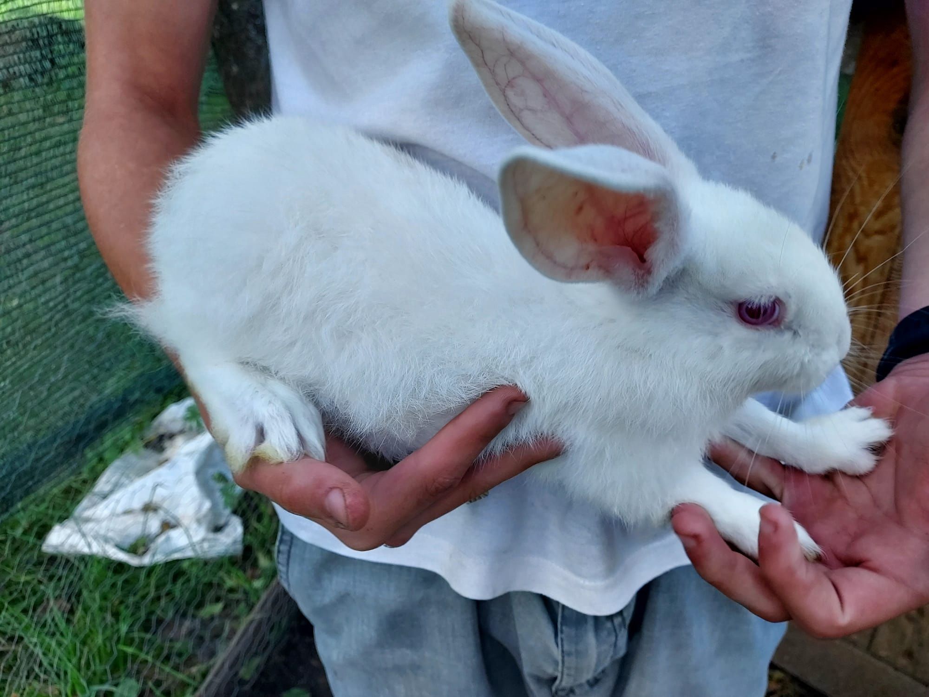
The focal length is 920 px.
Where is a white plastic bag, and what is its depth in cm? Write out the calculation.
Location: (157, 500)
Opposite edges: (47, 552), (225, 464)
Apparent size = √((225 - 47)² + (552 - 464)²) = 199 px
Real size ≈ 19.0 cm
Distance from the camera = focal length · real size / apparent size = 920 · 19.0 / 199 = 87.8 cm
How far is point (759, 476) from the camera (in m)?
0.545
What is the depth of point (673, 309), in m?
0.453
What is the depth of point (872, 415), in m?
0.520
